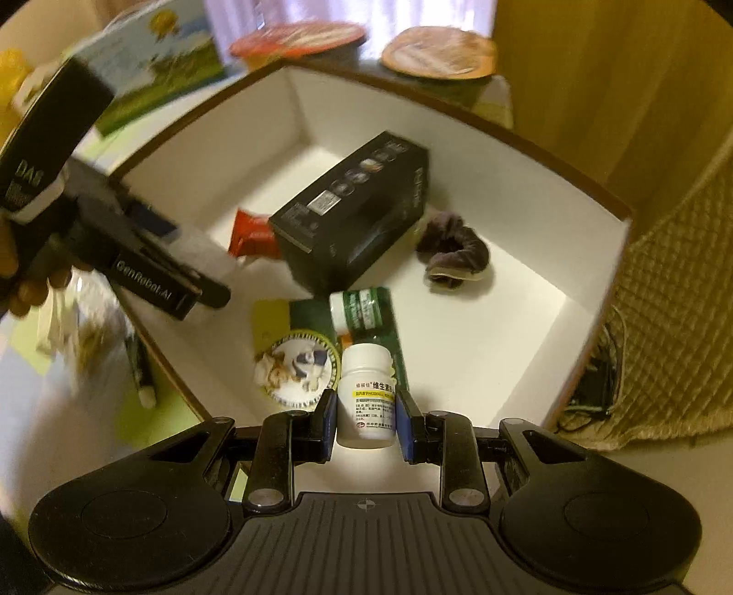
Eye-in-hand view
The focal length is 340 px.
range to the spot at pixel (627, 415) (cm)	47
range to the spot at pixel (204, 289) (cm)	19
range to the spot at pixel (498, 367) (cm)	24
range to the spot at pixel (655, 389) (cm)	42
